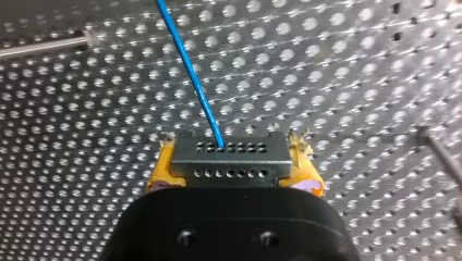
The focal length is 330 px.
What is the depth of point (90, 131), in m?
0.341
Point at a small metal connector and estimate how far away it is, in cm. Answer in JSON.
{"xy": [230, 152], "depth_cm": 12.5}
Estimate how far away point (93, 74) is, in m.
0.313
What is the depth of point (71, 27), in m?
0.301
